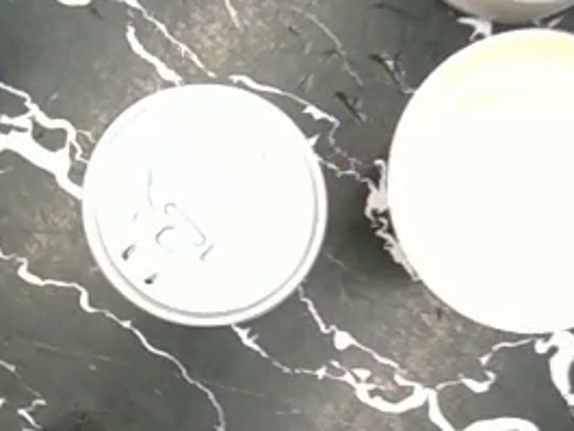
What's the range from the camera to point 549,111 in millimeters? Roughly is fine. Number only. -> 279
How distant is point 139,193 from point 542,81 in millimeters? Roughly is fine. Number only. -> 147
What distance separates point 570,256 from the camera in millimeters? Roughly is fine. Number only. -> 276
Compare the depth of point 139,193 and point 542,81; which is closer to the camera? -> point 542,81
